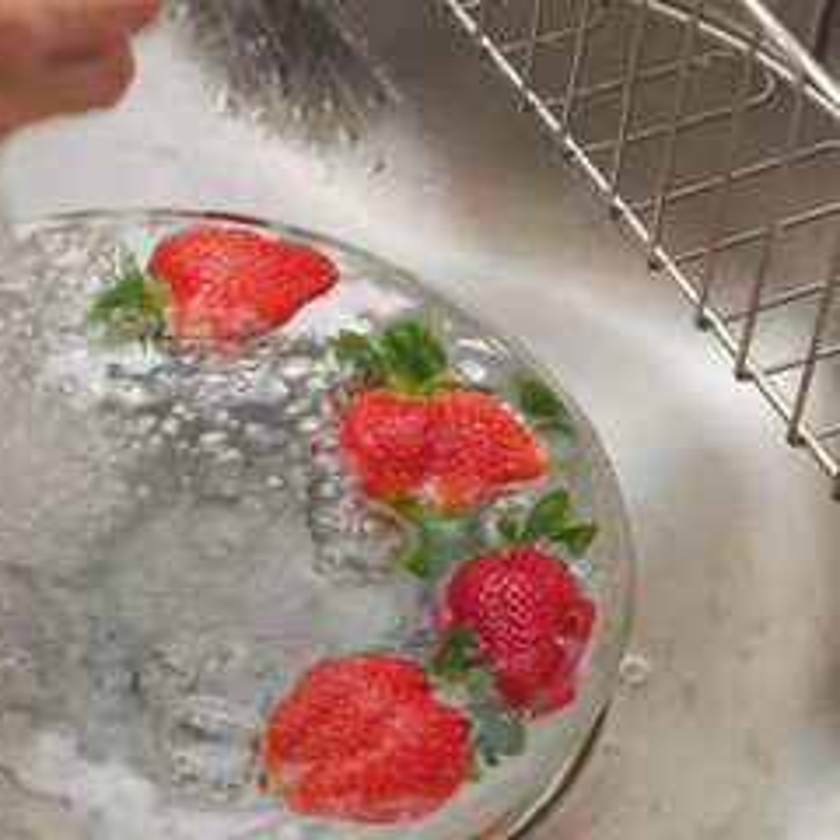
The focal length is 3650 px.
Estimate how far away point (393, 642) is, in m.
0.773
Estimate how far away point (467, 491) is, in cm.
79.6
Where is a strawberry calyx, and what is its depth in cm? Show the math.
Position in the image: (477, 701)
Opposite edges: (446, 635), (502, 761)
Apparent size = √((502 - 446)² + (761 - 635)²) = 138 px
True size ≈ 2.8 cm
Distance = focal length × true size / apparent size = 3650 × 2.8 / 138 = 74.1 cm
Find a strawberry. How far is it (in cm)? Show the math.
Position in the image: (215, 288)
Opposite edges: (89, 316), (334, 267)
Apparent size = √((334 - 89)² + (316 - 267)²) = 250 px
True size ≈ 5.8 cm
Distance = focal length × true size / apparent size = 3650 × 5.8 / 250 = 84.7 cm
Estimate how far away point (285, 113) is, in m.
0.946
